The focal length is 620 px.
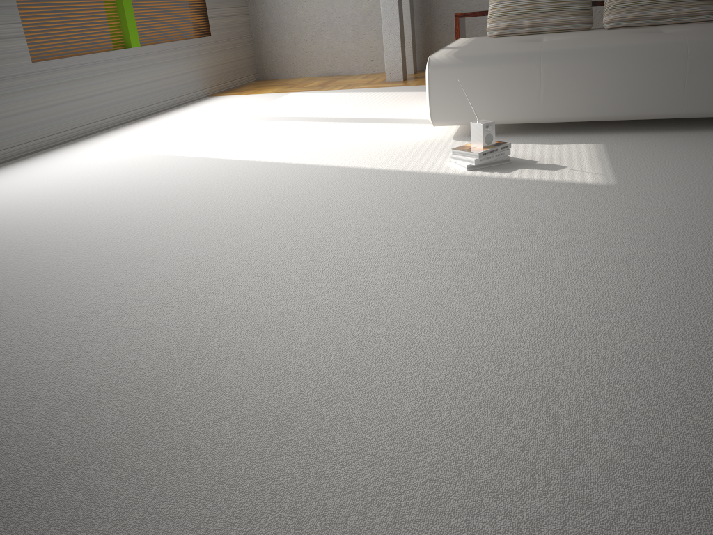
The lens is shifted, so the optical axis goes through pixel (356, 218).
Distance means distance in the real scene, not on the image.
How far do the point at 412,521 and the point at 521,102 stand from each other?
304 centimetres

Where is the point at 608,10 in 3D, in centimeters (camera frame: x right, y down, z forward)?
(185, -153, 452)

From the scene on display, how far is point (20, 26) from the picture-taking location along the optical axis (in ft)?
15.3

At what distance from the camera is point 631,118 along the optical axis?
11.8 feet

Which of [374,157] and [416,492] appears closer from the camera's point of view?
[416,492]

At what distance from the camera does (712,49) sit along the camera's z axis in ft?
11.0

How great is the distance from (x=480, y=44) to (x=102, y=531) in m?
3.93

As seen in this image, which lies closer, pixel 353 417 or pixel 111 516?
pixel 111 516

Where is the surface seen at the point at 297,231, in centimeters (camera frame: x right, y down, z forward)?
(-24, 6, 256)

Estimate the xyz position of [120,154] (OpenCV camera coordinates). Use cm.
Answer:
(-170, -45, 443)

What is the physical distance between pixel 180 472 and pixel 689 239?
70.5 inches

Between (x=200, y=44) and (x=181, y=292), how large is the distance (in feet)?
18.2

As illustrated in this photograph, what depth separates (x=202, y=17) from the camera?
7228 millimetres

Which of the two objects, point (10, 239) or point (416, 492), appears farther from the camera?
point (10, 239)

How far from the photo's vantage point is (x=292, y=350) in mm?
1673

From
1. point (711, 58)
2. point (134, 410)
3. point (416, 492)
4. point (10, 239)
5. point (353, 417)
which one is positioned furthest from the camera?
point (711, 58)

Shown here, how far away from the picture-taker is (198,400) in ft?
4.89

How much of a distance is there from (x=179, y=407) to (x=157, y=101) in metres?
5.34

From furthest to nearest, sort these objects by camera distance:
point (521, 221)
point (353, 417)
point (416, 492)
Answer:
point (521, 221)
point (353, 417)
point (416, 492)

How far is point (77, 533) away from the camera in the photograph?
1133mm

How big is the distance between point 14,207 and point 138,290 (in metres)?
1.65

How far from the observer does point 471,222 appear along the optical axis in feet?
8.12

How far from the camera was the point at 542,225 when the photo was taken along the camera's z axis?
237 cm
